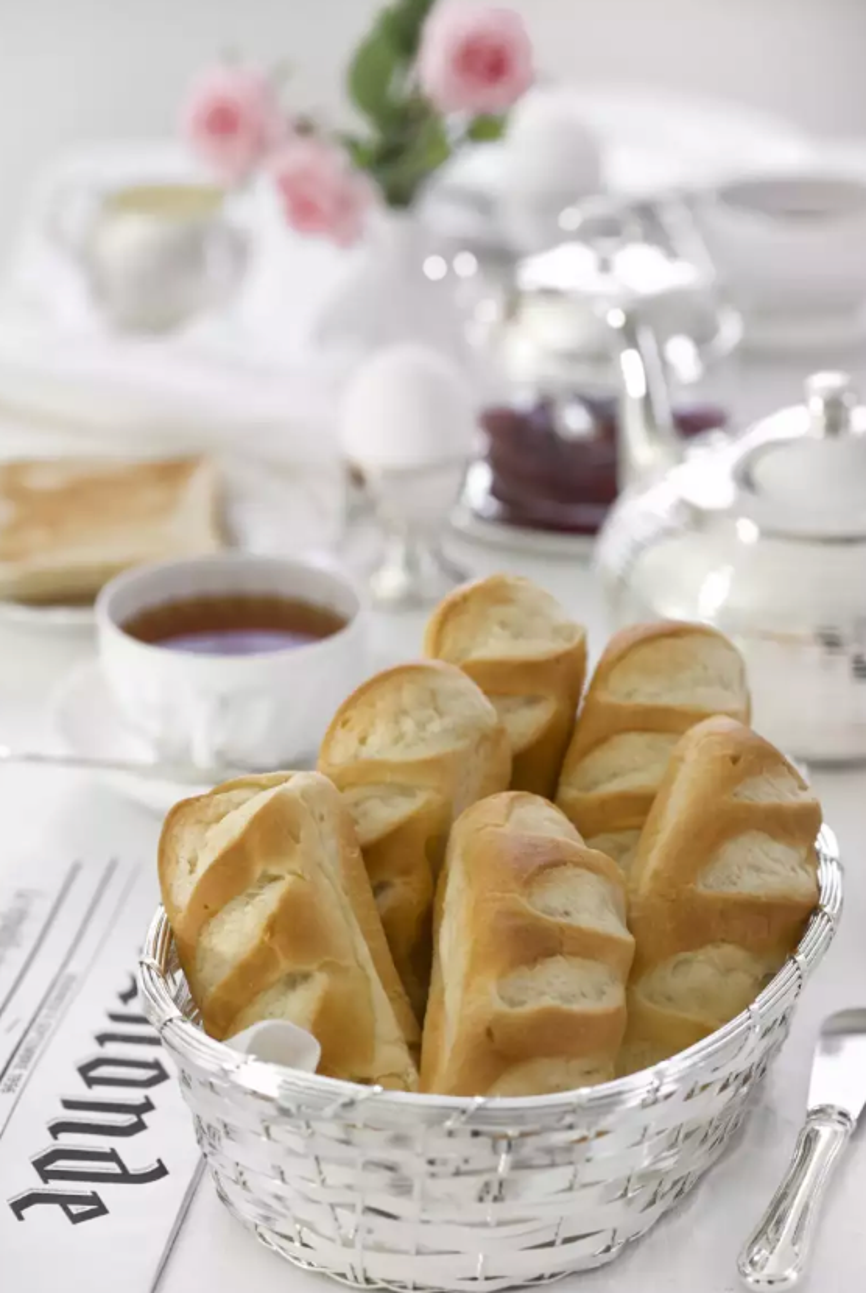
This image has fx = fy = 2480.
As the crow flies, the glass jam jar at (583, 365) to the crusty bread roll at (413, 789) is 0.500 metres.
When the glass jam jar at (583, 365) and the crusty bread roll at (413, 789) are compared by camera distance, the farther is the glass jam jar.
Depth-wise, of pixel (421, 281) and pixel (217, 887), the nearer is pixel (217, 887).
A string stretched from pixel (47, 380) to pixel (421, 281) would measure 0.213 metres.
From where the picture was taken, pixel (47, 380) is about 1.100 metres away.
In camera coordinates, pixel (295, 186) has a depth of 1.154 metres.
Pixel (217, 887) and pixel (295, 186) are 0.582 metres apart.
